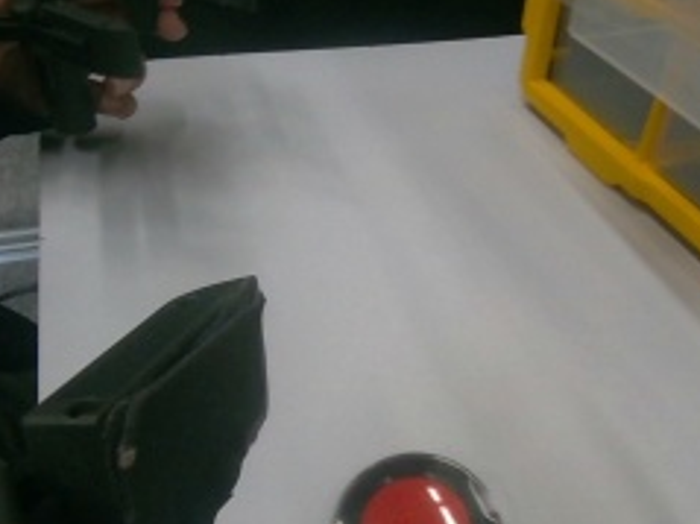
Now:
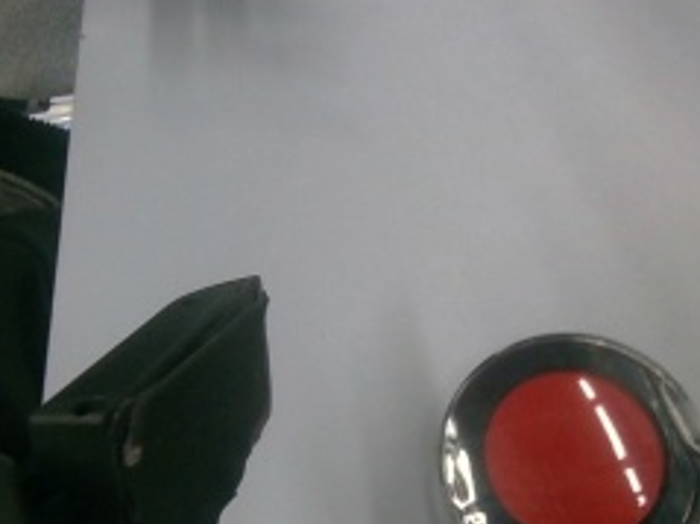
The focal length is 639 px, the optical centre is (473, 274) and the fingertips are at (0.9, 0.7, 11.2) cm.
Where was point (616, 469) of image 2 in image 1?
out of view
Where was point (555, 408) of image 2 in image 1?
[404, 500]
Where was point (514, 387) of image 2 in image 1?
[377, 489]
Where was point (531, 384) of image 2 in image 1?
[388, 487]
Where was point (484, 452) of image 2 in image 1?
out of view
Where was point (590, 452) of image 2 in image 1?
out of view
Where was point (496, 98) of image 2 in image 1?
[366, 289]
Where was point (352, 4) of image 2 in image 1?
[261, 216]
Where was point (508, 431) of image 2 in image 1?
[374, 516]
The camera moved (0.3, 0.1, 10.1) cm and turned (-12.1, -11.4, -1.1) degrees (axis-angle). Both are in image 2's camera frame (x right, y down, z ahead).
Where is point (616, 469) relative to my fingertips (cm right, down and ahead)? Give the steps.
In image 1: out of view, so can't triangulate
Estimated depth: about 14.0 cm
Right of the camera = (x - centre x) * depth / focal length = (616 - 473) * 14.0 / 639 = 3.1 cm
Down from the camera = (y - centre y) * depth / focal length = (469 - 274) * 14.0 / 639 = 4.3 cm
From the fingertips = (right, down, depth) - fingertips = (3.1, 4.3, 14.0) - (0.9, 0.7, 11.2) = (2.2, 3.6, 2.8) cm
Is that point where the fingertips would close? no
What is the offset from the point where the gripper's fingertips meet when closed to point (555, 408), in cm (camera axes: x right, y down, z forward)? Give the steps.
In image 1: (404, 500)
Lens distortion: small
Without the rotation = (404, 500) rotated by (12.1, 11.4, 1.1) degrees = (529, 356)
Shift in y = 356 - 408 = -52 px
Pixels from centre = 356 - 274 = 82 px
Depth = (focal length * move down - pixels from centre * move ahead) / shift = (639 * 0.1 - 82 * 10.1) / (-52) = (63.9 - 828.2) / (-52) = -764.3 / (-52) = 14.7 cm
Right of the camera = (x - centre x) * depth / focal length = (555 - 473) * 14.7 / 639 = 1.9 cm
Down from the camera = (y - centre y) * depth / focal length = (408 - 274) * 14.7 / 639 = 3.1 cm
From the fingertips = (right, down, depth) - fingertips = (1.9, 3.1, 14.7) - (0.9, 0.7, 11.2) = (1.0, 2.4, 3.5) cm
Is that point where the fingertips would close? no
